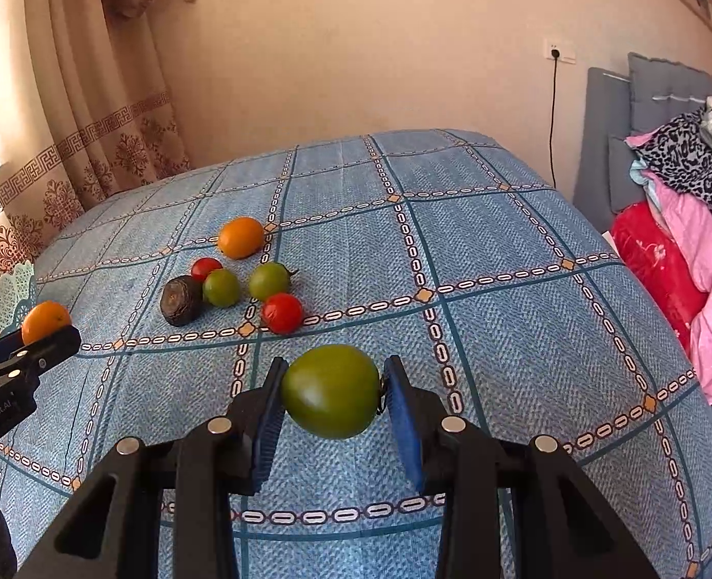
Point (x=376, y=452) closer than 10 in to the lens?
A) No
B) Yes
B
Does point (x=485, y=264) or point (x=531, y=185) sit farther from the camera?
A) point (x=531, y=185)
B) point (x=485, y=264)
A
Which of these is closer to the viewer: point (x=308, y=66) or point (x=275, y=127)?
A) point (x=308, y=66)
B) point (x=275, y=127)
A
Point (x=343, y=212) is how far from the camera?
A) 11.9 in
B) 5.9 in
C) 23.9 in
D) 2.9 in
A
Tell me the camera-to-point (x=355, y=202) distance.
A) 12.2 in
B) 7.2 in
A
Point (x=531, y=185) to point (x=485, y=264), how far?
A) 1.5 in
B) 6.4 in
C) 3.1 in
B
